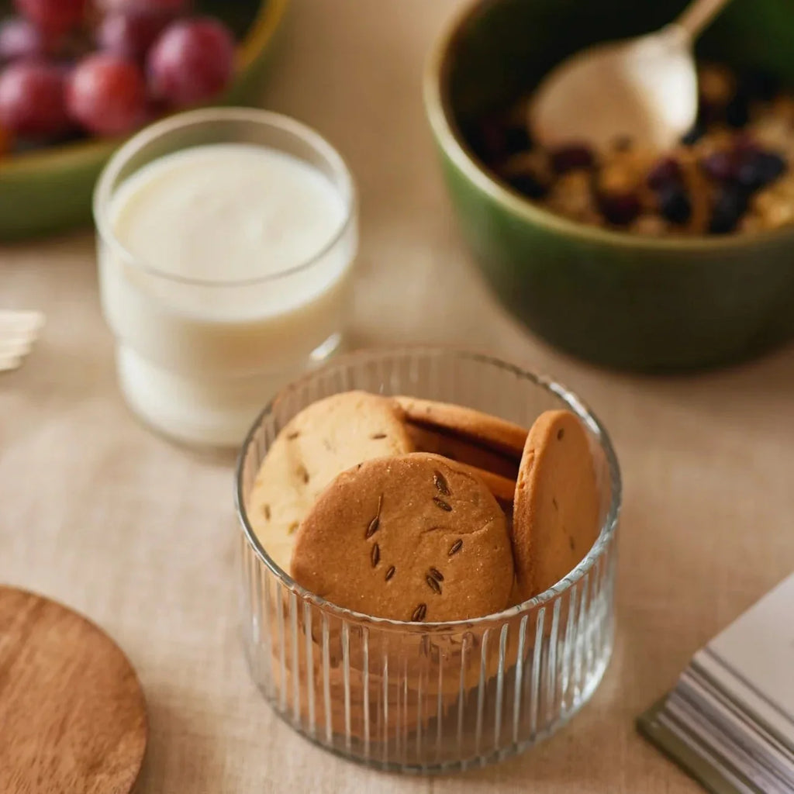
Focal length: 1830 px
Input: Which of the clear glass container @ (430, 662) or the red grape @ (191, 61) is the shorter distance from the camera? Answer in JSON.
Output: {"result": "clear glass container"}
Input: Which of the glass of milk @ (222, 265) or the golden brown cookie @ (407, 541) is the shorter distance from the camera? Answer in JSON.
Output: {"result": "golden brown cookie"}
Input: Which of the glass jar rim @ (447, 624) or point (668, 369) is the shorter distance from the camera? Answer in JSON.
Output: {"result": "glass jar rim @ (447, 624)"}
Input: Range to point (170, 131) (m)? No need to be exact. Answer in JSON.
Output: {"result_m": 0.60}
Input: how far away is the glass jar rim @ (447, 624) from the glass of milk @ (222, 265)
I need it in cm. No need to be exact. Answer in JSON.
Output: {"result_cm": 16}
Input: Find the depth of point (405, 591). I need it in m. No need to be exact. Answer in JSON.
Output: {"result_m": 0.46}
